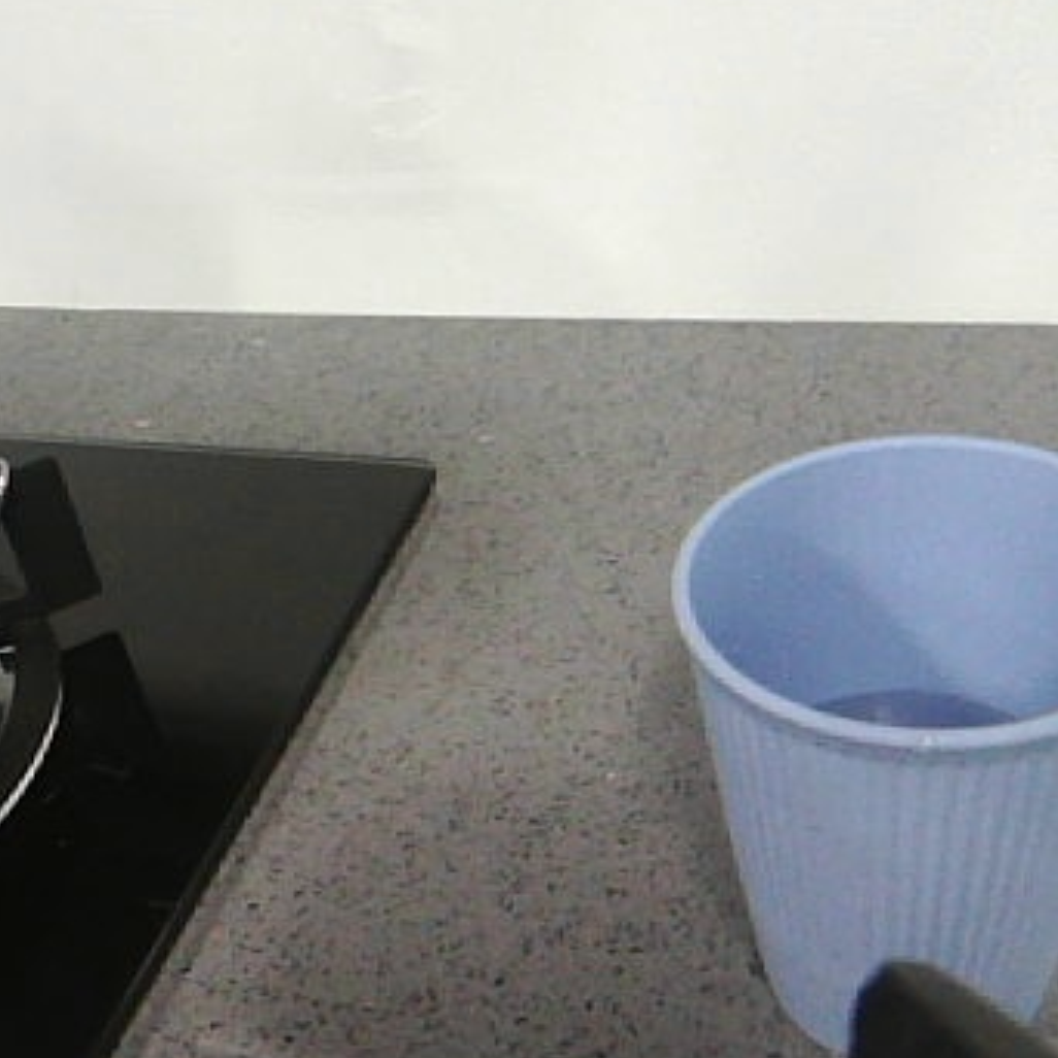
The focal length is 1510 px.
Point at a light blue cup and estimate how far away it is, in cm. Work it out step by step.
Pixel: (938, 629)
Edge pixels: (899, 438), (1037, 1006)
Span in pixels = √((1037 - 899)² + (1006 - 438)²) = 585 px
Physical span ≈ 11.3 cm
Distance = focal length · physical span / span in pixels = 1510 · 11.3 / 585 = 29.2 cm
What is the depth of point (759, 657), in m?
0.295
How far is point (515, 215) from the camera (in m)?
0.543
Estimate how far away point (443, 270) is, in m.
0.568
